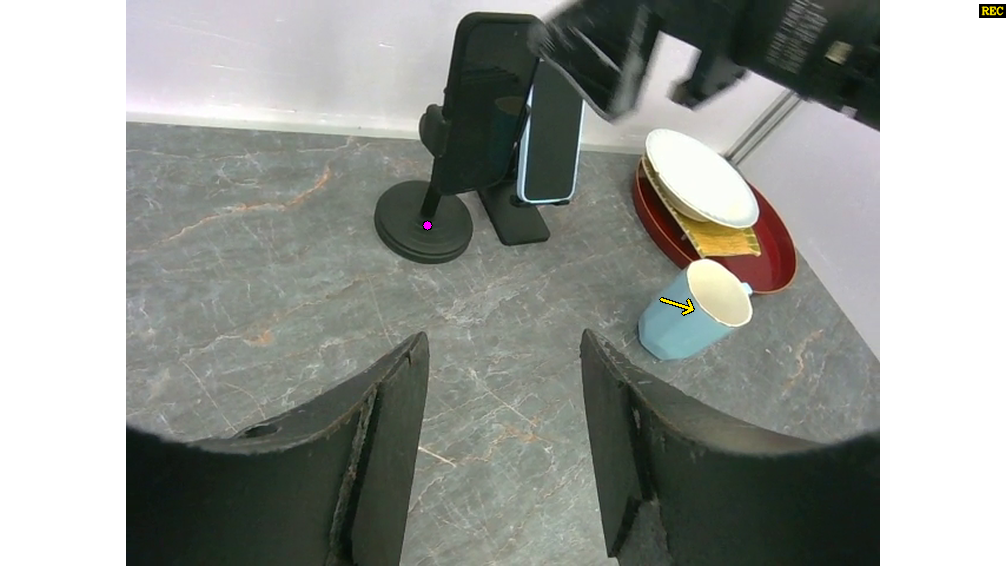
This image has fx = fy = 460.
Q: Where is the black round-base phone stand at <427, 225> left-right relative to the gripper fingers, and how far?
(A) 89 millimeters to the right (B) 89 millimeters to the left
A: (B)
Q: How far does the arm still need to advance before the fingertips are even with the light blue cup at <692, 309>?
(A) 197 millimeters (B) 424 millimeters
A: (A)
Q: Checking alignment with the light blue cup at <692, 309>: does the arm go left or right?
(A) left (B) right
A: (B)
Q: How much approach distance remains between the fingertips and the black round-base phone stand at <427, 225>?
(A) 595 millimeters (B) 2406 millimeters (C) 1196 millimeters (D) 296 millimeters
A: (D)
